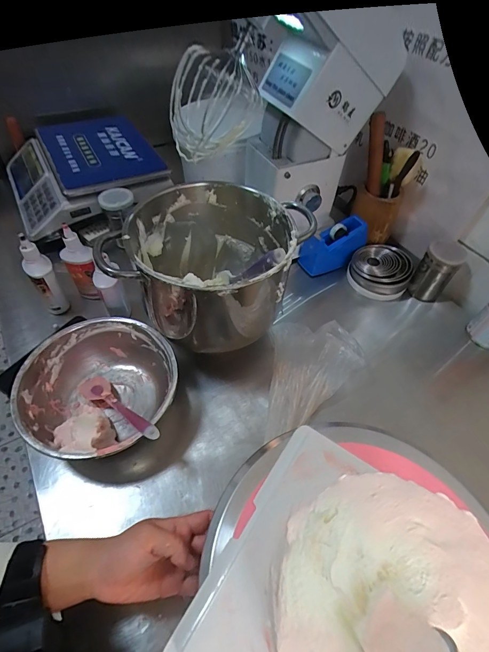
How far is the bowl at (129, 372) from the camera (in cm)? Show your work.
Opposite edges: (137, 320), (49, 457)
Real size ~ 24.2 cm
Apparent size = sqrt((137 - 49)**2 + (457 - 320)**2) = 163 px
Focal length ~ 340 px
Distance from the camera = focal length * real size / apparent size = 340 * 24.2 / 163 = 50.5 cm
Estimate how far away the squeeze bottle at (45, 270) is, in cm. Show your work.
Opposite edges: (18, 235), (66, 312)
Real size ~ 15.5 cm
Apparent size = sqrt((66 - 18)**2 + (312 - 235)**2) = 91 px
Distance from the camera = focal length * real size / apparent size = 340 * 15.5 / 91 = 57.9 cm
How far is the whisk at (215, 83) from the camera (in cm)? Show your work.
Opposite edges: (249, 21), (186, 161)
Real size ~ 24.9 cm
Apparent size = sqrt((249 - 186)**2 + (161 - 21)**2) = 154 px
Distance from the camera = focal length * real size / apparent size = 340 * 24.9 / 154 = 55.0 cm
